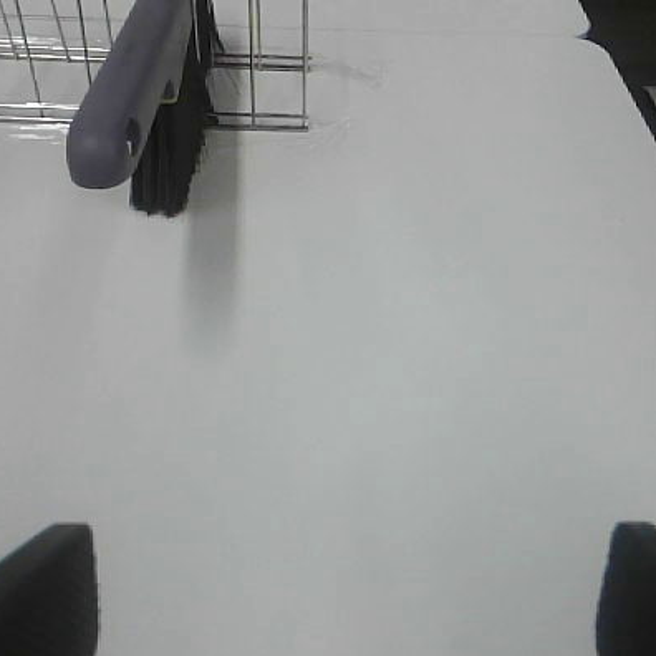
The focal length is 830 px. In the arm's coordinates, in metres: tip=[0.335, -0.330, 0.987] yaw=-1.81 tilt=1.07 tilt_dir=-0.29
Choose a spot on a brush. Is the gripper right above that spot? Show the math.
Brush: pixel (143, 100)
Spot straight below the gripper: below the picture
Offset right in the picture ≈ -0.080 m
Offset up in the picture ≈ 0.285 m
Picture right, in the arm's axes = (cos(yaw), sin(yaw)) = (cos(-1.81), sin(-1.81)) = (-0.237, -0.972)
Picture up, in the arm's axes = (-sin(yaw), cos(yaw)) = (0.972, -0.237)
Move = offset right × picture right + offset up × picture up = -0.080 × (-0.237, -0.972) + 0.285 × (0.972, -0.237) = (0.296, 0.010) m
Goal = tip + move = (0.335, -0.330) + (0.296, 0.010) = (0.631, -0.320) m
Distance to move = √(0.296² + 0.010²) = 0.296 m
Lined up (within 0.02 m)? 0.296 ≥ 0.02, so no
